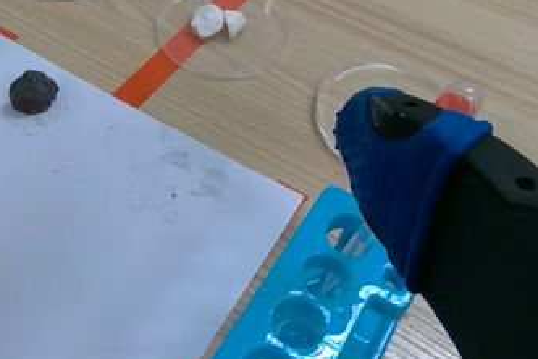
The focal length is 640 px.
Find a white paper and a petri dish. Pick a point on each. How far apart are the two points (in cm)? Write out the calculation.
White paper: pixel (21, 354), depth ~ 28.3 cm
Petri dish: pixel (220, 57), depth ~ 42.1 cm
Offset across the image ~ 16.8 cm
Depth offset = 42.1 - 28.3 = 13.8 cm
Straight-line distance = sqrt(offset across the image**2 + depth offset**2) = sqrt(16.8**2 + 13.8**2) = 21.7 cm
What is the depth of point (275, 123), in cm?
38.6
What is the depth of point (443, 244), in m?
0.100
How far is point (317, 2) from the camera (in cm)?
46.8
